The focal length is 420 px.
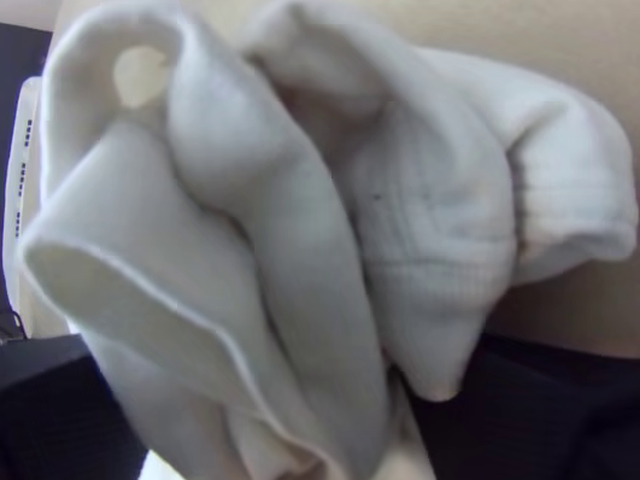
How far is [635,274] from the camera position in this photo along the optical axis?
7.0 centimetres

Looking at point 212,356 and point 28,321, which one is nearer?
point 212,356

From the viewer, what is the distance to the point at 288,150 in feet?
0.20

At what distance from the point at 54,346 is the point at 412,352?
6.5 centimetres

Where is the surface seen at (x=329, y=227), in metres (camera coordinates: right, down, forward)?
(0.002, -0.002, 0.065)

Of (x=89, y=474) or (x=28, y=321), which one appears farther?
(x=28, y=321)

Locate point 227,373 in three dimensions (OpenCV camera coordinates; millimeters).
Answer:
(-15, 22, 63)

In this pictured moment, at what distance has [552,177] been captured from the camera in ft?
0.22

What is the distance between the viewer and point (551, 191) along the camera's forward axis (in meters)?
0.07

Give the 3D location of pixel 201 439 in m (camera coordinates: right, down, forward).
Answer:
(-0.022, 0.039, 0.071)

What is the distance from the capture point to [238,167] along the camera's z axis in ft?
0.21

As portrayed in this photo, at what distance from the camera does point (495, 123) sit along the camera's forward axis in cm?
7.1

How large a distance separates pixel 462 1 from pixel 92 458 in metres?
0.14

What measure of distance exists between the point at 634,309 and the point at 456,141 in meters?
0.06

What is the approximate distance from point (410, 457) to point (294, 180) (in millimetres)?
75

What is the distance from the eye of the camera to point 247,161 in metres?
0.06

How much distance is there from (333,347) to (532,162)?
0.05 m

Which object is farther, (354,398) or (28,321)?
(28,321)

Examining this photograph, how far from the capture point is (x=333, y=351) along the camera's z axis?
0.225ft

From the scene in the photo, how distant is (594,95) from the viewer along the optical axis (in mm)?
74

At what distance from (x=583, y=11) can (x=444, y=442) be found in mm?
103
